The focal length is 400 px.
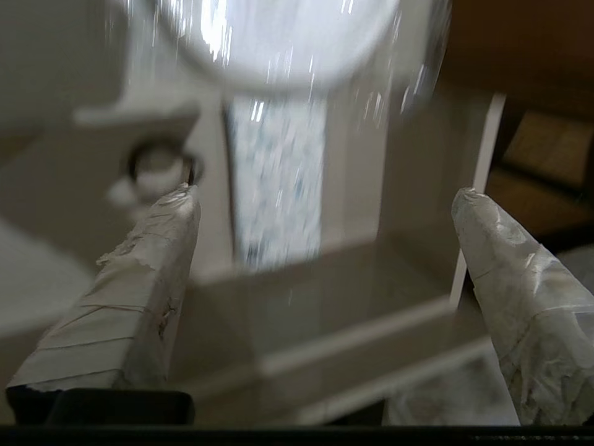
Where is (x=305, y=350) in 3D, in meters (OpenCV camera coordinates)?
(0.009, 0.125, 0.390)

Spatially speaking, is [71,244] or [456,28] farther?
[71,244]

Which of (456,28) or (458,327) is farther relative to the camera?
(458,327)

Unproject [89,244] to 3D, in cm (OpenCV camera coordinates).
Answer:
(-21.3, 2.2, 40.5)

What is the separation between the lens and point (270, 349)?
1.289ft

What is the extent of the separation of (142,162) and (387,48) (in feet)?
0.863

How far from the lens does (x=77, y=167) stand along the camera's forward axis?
36.6cm

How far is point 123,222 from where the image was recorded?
40.4 centimetres

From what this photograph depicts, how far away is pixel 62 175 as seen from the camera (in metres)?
0.364

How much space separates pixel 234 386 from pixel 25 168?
10.64 inches

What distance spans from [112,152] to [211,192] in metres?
0.102

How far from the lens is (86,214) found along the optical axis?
15.35 inches

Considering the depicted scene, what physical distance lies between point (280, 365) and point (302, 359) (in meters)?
0.022

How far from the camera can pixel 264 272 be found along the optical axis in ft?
1.608

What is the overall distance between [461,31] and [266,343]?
0.314 m

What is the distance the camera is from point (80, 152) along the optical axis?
0.359 metres

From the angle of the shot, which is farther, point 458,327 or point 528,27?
point 458,327

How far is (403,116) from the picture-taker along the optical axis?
437 mm

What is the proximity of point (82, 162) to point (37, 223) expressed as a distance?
3.04 inches

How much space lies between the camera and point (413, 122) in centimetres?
42.5

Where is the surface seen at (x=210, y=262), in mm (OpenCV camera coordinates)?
(-101, 45, 464)
